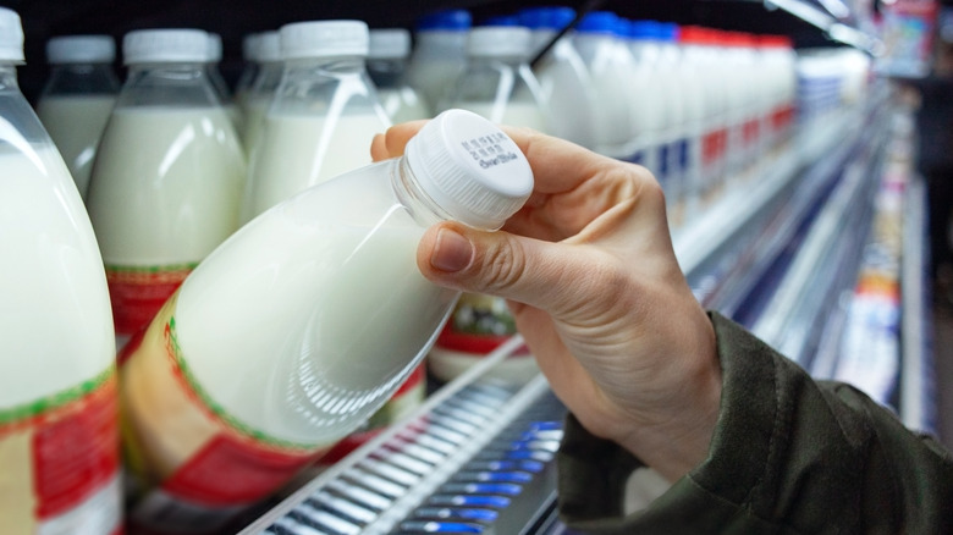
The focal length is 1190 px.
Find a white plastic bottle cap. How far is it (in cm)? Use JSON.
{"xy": [471, 169], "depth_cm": 37.9}
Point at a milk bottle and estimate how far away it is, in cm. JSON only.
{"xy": [304, 323], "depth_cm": 40.4}
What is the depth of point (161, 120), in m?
0.46
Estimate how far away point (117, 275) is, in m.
0.46
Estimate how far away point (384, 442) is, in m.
0.51
